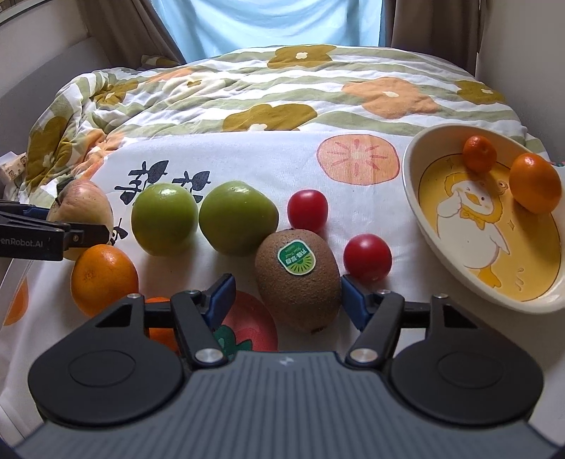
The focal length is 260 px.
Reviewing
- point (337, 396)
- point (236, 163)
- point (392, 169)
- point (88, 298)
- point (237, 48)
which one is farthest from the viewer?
point (237, 48)

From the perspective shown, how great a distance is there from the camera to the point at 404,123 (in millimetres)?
599

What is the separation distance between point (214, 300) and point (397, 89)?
847 millimetres

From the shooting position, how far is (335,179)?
0.234 metres

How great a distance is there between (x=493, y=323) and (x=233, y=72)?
1.116 meters

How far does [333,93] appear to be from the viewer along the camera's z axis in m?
0.710

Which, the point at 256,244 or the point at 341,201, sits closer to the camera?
the point at 256,244

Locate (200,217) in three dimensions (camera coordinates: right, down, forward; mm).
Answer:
(-59, 1, 177)

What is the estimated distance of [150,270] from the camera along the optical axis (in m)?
0.194

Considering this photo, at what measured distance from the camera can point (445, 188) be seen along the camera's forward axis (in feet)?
0.667

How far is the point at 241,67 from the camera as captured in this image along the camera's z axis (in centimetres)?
97.1

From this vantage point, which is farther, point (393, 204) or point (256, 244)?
point (393, 204)

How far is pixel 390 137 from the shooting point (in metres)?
0.269

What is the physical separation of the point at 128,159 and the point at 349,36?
1.429 m

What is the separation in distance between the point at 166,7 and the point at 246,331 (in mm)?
1779

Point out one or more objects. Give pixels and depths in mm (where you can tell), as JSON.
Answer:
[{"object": "brown kiwi", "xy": [298, 279], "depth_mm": 139}, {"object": "orange", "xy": [104, 279], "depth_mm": 139}, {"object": "cream duck bowl", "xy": [417, 198]}, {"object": "white printed cloth", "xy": [247, 155], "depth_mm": 272}]

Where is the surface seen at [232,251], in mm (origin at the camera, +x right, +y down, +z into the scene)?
(-36, 24, 174)

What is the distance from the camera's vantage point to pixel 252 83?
0.861m
